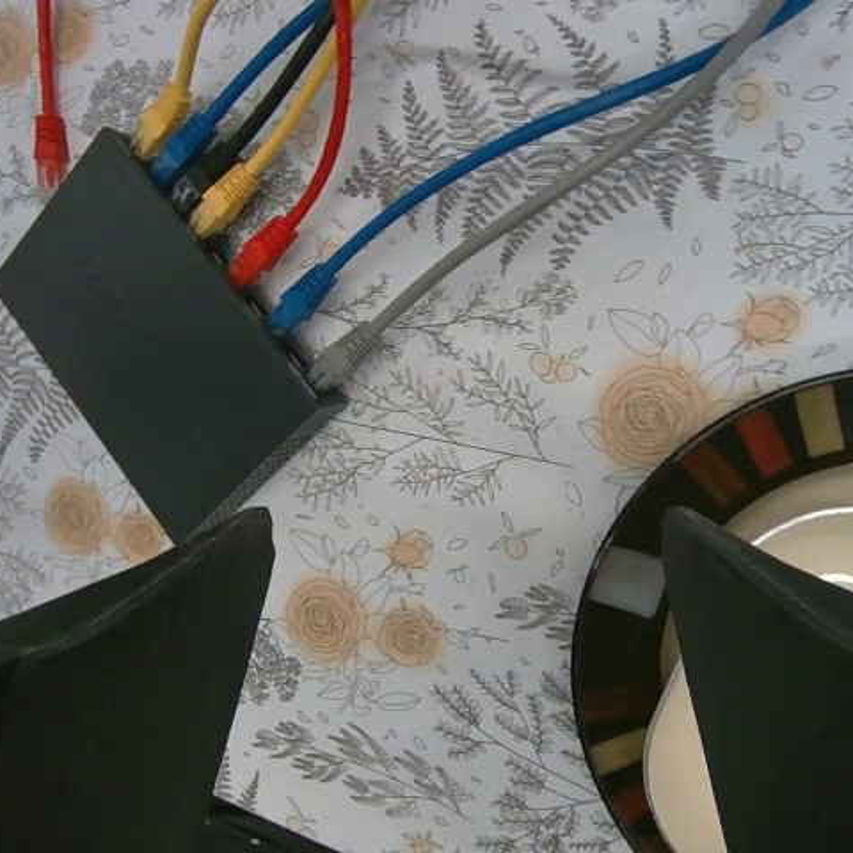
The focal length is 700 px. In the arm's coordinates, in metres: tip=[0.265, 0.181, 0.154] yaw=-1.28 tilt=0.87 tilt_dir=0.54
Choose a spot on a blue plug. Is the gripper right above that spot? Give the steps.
Blue plug: pixel (302, 299)
Where the gripper would land: (568, 468)
Error right in the picture ≈ -0.106 m
Error up in the picture ≈ 0.069 m
Picture right, in the arm's axes = (cos(yaw), sin(yaw)) = (cos(-1.28), sin(-1.28)) = (0.287, -0.958)
Picture up, in the arm's axes = (-sin(yaw), cos(yaw)) = (0.958, 0.287)
Move = error right × picture right + error up × picture up = -0.106 × (0.287, -0.958) + 0.069 × (0.958, 0.287) = (0.036, 0.121) m
Goal = tip + move = (0.265, 0.181) + (0.036, 0.121) = (0.301, 0.302) m
Distance to move = √(0.036² + 0.121²) = 0.126 m
Lined up (within 0.02 m)? 0.126 ≥ 0.02, so no
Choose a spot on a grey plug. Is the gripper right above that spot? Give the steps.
Grey plug: pixel (343, 352)
Where the gripper would land: (568, 468)
Error right in the picture ≈ -0.087 m
Error up in the picture ≈ 0.047 m
Picture right, in the arm's axes = (cos(yaw), sin(yaw)) = (cos(-1.28), sin(-1.28)) = (0.287, -0.958)
Picture up, in the arm's axes = (-sin(yaw), cos(yaw)) = (0.958, 0.287)
Move = error right × picture right + error up × picture up = -0.087 × (0.287, -0.958) + 0.047 × (0.958, 0.287) = (0.020, 0.097) m
Goal = tip + move = (0.265, 0.181) + (0.020, 0.097) = (0.285, 0.278) m
Distance to move = √(0.020² + 0.097²) = 0.099 m
Lined up (within 0.02 m)? 0.099 ≥ 0.02, so no
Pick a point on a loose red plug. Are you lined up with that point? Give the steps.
Loose red plug: pixel (50, 141)
Where the gripper would land: (568, 468)
Error right in the picture ≈ -0.248 m
Error up in the picture ≈ 0.154 m
Picture right, in the arm's axes = (cos(yaw), sin(yaw)) = (cos(-1.28), sin(-1.28)) = (0.287, -0.958)
Picture up, in the arm's axes = (-sin(yaw), cos(yaw)) = (0.958, 0.287)
Move = error right × picture right + error up × picture up = -0.248 × (0.287, -0.958) + 0.154 × (0.958, 0.287) = (0.076, 0.282) m
Goal = tip + move = (0.265, 0.181) + (0.076, 0.282) = (0.341, 0.463) m
Distance to move = √(0.076² + 0.282²) = 0.292 m
Lined up (within 0.02 m)? 0.292 ≥ 0.02, so no
